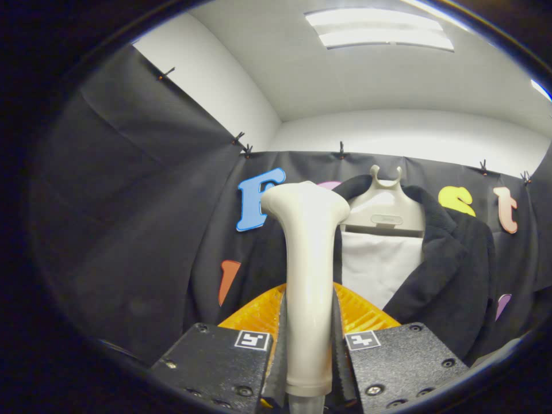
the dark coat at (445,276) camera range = 0.126 m
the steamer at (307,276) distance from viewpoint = 0.112 m
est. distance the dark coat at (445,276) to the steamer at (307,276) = 0.172 m
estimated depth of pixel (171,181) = 0.709 m
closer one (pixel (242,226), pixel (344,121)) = pixel (242,226)
